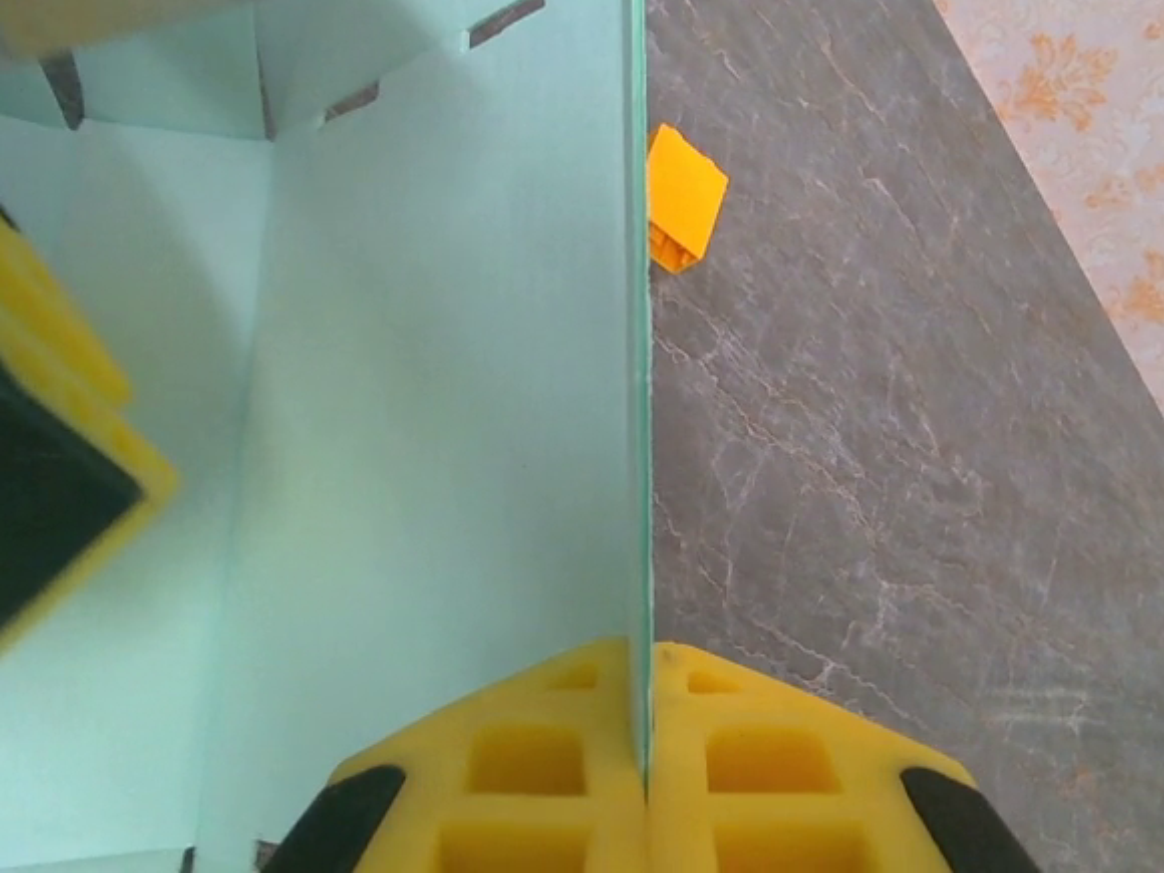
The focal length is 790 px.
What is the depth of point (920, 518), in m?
0.323
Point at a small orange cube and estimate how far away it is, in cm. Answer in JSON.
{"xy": [683, 195], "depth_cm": 26.0}
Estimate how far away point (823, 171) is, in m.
0.340
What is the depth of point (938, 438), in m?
0.345
